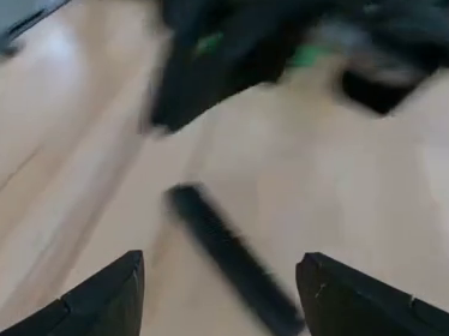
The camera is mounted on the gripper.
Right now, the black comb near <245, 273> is 0.134 metres from the gripper tips.
